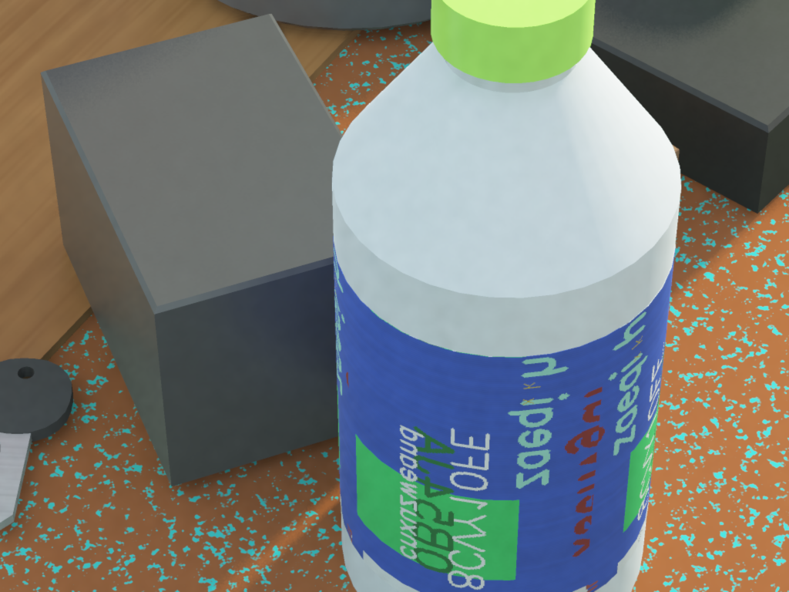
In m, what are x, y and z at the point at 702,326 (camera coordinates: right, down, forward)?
(0.075, 0.007, 0.623)

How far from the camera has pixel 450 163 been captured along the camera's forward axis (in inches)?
18.52

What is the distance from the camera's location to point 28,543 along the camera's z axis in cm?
57.6

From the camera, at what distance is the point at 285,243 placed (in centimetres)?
55.6

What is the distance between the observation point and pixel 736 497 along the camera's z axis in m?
0.585

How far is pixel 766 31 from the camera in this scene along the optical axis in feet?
2.152

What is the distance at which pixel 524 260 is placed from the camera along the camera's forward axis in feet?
1.546

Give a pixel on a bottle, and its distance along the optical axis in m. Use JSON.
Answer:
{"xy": [501, 311], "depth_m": 0.475}

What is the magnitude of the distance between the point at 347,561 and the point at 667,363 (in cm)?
10.0

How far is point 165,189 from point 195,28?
0.141 m

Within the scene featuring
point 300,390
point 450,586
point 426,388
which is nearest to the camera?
point 426,388

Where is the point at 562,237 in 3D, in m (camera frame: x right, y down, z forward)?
(0.031, -0.011, 0.472)

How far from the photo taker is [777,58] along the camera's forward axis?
0.649 metres

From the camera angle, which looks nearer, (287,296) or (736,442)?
(287,296)

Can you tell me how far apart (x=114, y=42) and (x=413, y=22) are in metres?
0.082

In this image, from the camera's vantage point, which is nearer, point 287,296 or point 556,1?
point 556,1

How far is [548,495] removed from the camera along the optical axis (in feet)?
1.689

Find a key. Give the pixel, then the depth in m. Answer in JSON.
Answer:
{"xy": [27, 419], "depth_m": 0.594}

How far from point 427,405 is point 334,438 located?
10.2 centimetres
